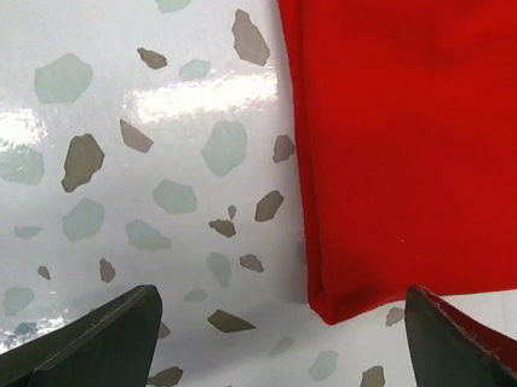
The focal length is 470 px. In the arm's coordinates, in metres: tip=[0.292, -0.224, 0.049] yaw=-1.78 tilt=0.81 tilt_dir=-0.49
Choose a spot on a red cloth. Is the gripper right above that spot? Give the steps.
Red cloth: at (488, 75)
Where the gripper would land: (257, 273)
Gap right in the picture ≈ 0.093 m
Gap up in the picture ≈ 0.080 m
Picture right, in the arm's axes = (cos(yaw), sin(yaw)) = (cos(-1.78), sin(-1.78)) = (-0.208, -0.978)
Picture up, in the arm's axes = (-sin(yaw), cos(yaw)) = (0.978, -0.208)
Move = gap right * picture right + gap up * picture up = 0.093 * (-0.208, -0.978) + 0.080 * (0.978, -0.208) = (0.059, -0.108) m
Target = tip + move = (0.292, -0.224) + (0.059, -0.108) = (0.351, -0.332) m
Distance to move = sqrt(0.059^2 + (-0.108)^2) = 0.123 m
Lined up (within 0.02 m)? 0.123 >= 0.02, so no
